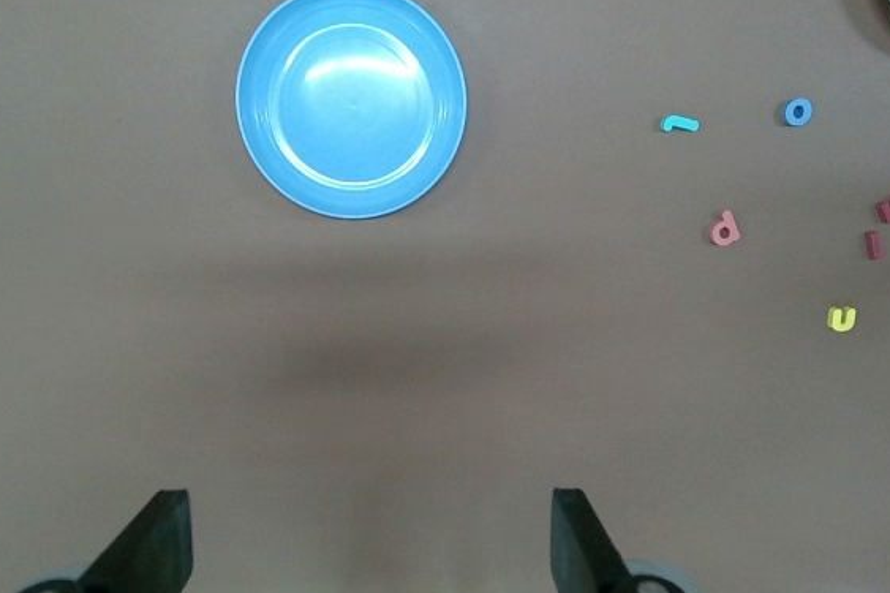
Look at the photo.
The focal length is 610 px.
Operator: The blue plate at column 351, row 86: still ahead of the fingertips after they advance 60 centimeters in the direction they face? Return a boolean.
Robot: false
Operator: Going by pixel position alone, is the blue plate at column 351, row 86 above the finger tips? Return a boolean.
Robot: true
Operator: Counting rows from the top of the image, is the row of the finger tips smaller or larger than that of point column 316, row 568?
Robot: smaller
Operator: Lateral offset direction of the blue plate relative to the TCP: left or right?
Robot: left
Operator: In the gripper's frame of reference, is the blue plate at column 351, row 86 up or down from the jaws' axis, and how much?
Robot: 19.1 centimeters up
